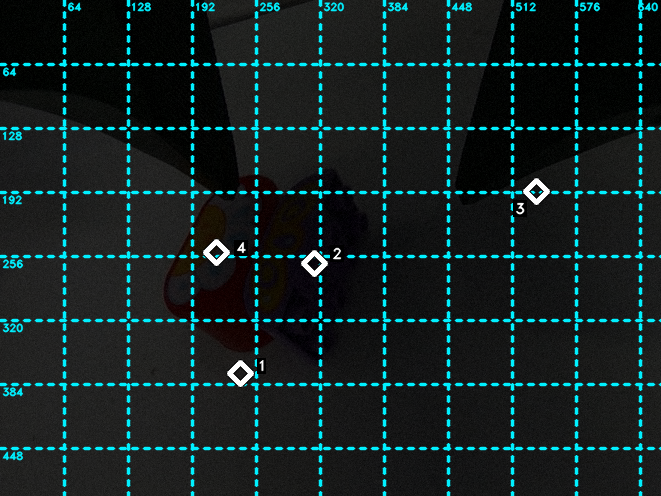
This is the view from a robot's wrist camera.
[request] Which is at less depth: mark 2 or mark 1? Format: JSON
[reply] {"answer": "mark 2"}
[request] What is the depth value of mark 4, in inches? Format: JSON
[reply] {"answer_in": 6.0}
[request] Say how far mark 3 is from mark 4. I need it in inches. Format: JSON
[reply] {"answer_in": 4.6}
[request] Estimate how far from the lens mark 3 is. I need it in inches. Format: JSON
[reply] {"answer_in": 5.9}
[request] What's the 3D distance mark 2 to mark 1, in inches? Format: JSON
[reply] {"answer_in": 2.2}
